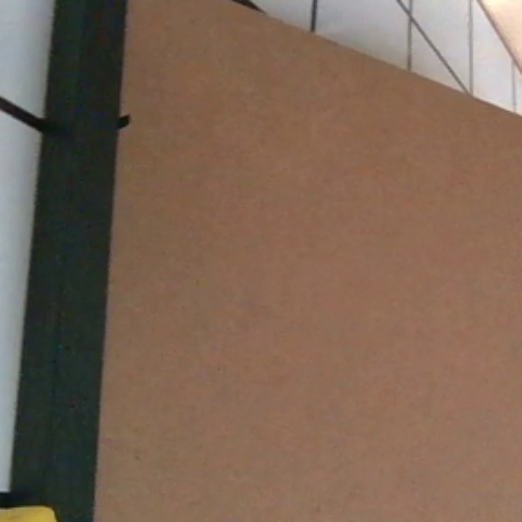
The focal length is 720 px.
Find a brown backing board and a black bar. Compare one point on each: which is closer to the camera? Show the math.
Brown backing board: pixel (394, 374), depth ≈ 26.7 cm
Black bar: pixel (60, 379), depth ≈ 18.1 cm
Comparison: 18.1 < 26.7
Closer: black bar
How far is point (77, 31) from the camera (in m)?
0.203
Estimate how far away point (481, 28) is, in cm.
56.0
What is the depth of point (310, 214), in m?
0.259
